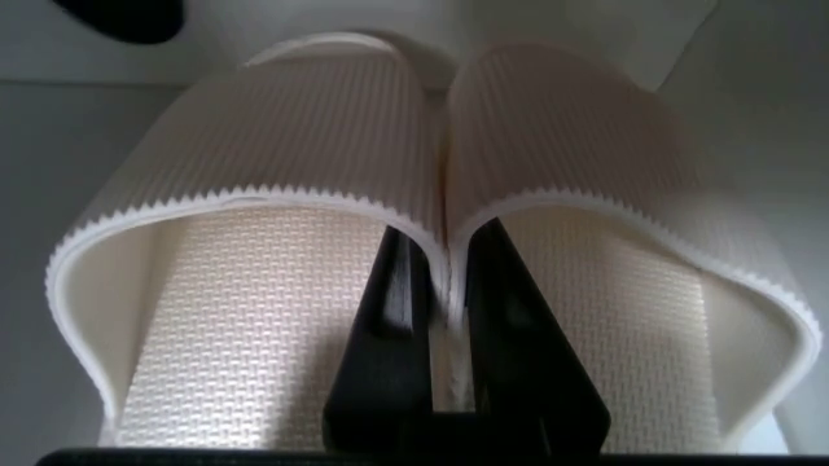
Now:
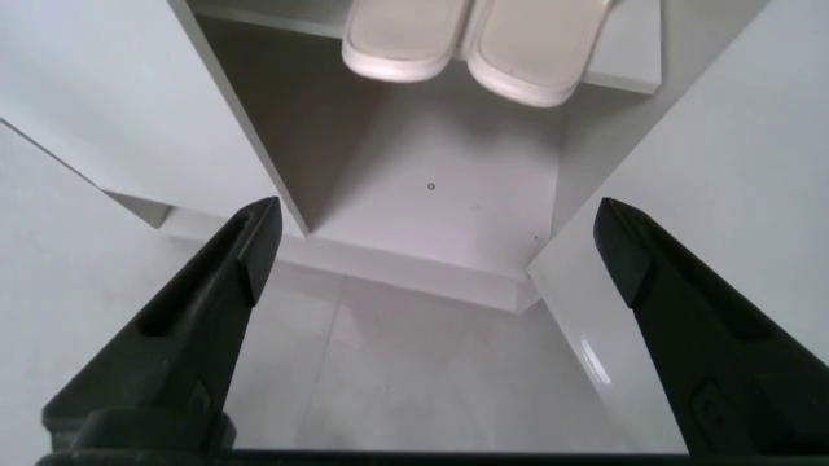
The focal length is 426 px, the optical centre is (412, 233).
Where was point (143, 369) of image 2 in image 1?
on the gripper
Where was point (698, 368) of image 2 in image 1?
on the gripper
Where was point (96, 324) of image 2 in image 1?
out of view
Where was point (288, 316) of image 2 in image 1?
out of view
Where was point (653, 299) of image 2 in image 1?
on the gripper
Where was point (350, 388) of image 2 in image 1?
out of view
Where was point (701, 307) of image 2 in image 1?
on the gripper
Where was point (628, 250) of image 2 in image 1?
on the gripper
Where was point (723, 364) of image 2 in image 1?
on the gripper
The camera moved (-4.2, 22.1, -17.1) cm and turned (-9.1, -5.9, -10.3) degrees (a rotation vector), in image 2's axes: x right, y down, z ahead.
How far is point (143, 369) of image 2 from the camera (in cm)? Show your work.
In image 1: it moves with the camera, so can't triangulate
Depth: about 6.8 cm
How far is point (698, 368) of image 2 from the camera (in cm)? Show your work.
In image 1: it moves with the camera, so can't triangulate
Depth: about 8.4 cm
